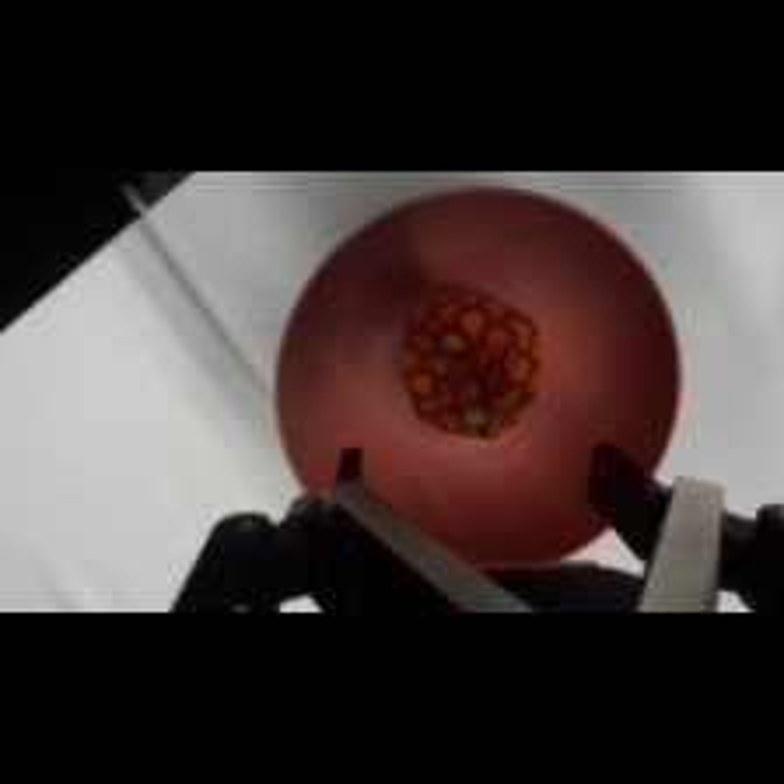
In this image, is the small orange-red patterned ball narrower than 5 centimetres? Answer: Nope.
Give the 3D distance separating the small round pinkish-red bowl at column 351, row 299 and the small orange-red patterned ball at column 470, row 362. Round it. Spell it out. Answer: Seven centimetres.
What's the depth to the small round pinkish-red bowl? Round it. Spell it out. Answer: Twenty-one centimetres.
